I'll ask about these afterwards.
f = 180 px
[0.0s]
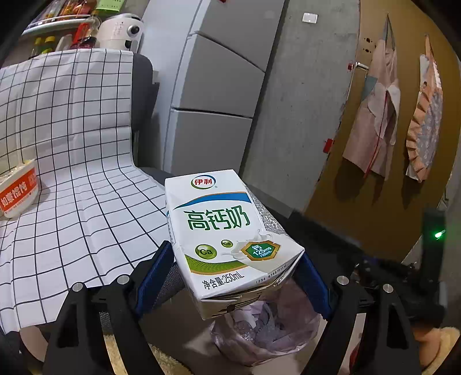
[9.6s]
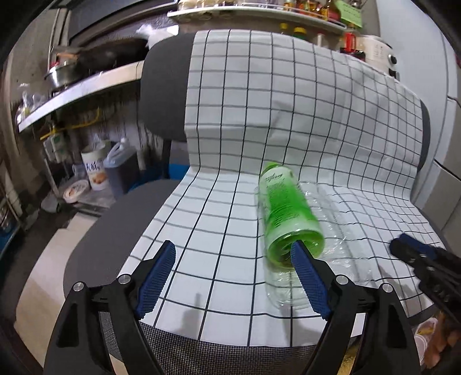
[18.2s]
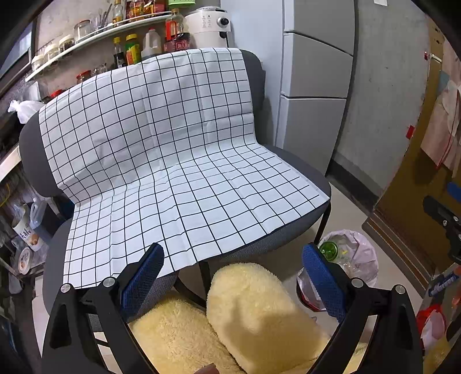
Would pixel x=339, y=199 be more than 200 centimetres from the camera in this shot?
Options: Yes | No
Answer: No
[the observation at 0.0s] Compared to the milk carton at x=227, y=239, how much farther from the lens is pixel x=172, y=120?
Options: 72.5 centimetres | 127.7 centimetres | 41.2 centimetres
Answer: 41.2 centimetres
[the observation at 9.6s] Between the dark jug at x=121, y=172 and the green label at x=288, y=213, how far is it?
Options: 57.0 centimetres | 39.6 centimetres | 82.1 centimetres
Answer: 82.1 centimetres
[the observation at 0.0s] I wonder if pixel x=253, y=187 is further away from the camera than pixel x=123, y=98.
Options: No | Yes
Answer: Yes
